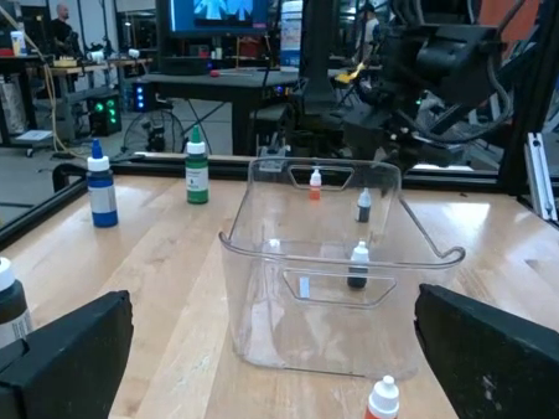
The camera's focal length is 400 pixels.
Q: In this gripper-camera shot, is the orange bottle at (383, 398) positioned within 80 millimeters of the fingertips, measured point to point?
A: No.
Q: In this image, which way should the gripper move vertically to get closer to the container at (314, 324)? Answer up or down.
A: Down.
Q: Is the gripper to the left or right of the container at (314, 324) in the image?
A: Left.
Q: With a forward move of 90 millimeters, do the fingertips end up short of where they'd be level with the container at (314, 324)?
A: Yes.
